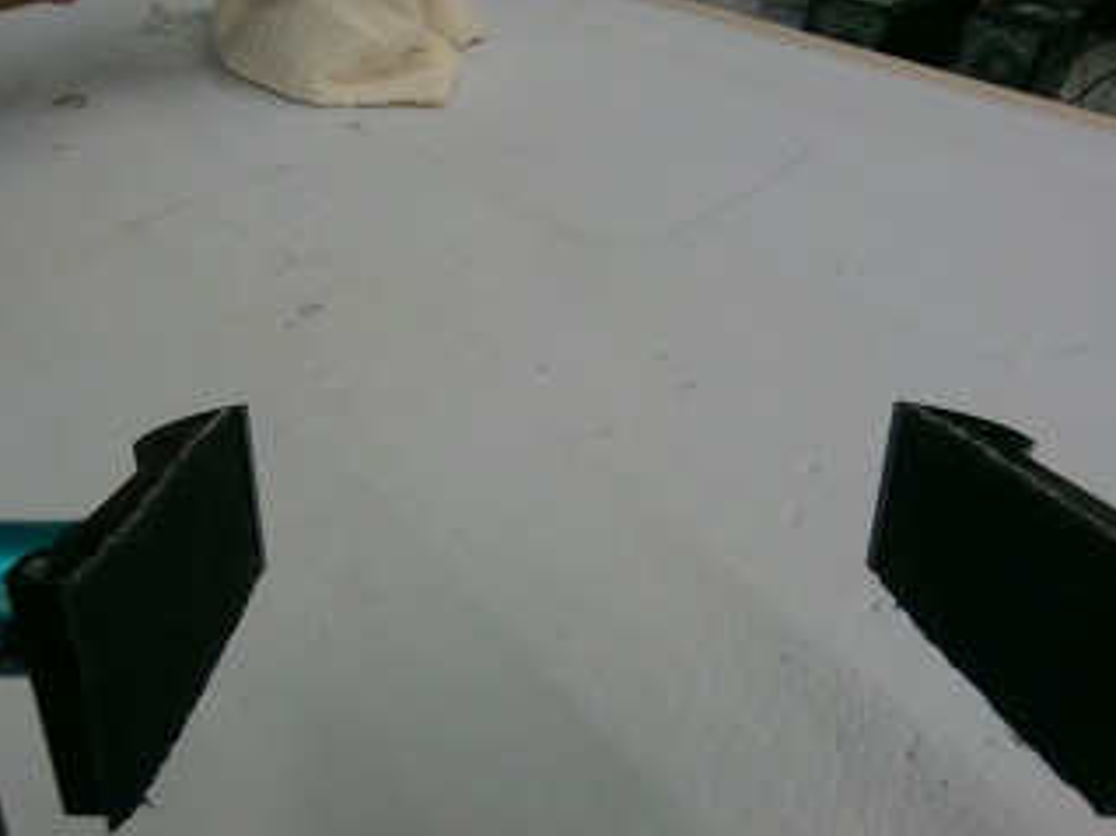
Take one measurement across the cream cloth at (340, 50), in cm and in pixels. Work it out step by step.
Actual size ≈ 12.8 cm
Opposite edges: (218, 50), (456, 50)
Size in pixels = 456 - 218 = 238 px
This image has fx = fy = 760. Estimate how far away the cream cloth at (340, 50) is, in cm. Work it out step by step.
Depth = focal length * actual size / size in pixels = 760 * 12.8 / 238 = 40.9 cm
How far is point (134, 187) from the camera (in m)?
0.322
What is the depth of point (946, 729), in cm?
15.2
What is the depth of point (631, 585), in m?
0.177
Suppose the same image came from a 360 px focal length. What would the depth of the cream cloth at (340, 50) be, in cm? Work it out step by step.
Depth = focal length * actual size / size in pixels = 360 * 12.8 / 238 = 19.4 cm
